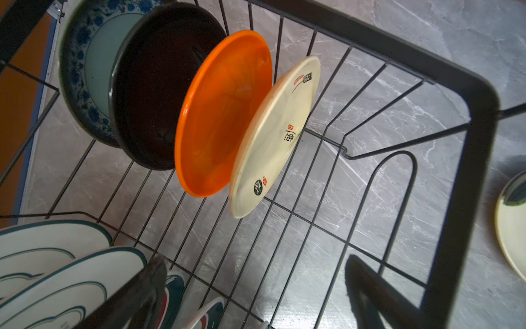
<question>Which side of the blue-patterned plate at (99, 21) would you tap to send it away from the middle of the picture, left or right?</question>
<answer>right</answer>
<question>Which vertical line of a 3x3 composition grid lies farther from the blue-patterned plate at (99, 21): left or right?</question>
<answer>right</answer>
